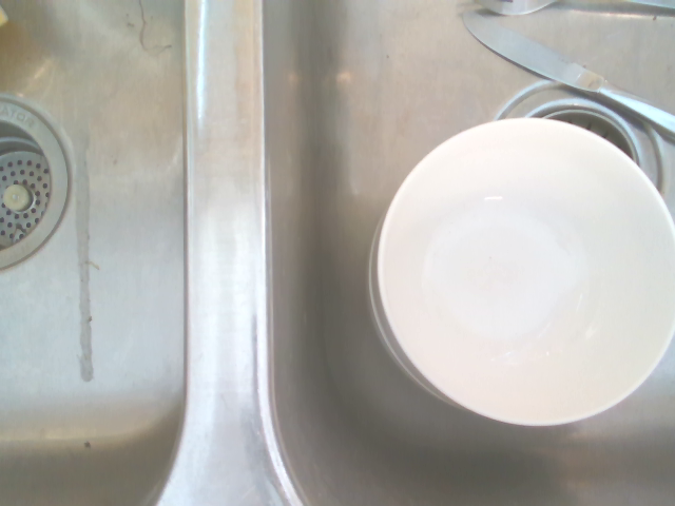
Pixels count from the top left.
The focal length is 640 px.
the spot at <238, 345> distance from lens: 22.2 centimetres
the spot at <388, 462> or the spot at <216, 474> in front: the spot at <216, 474>
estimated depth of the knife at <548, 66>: 42.4 centimetres
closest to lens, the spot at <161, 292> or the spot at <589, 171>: the spot at <589, 171>
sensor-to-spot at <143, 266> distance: 41.7 centimetres
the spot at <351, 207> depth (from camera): 41.9 centimetres
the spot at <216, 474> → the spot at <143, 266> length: 22.7 centimetres
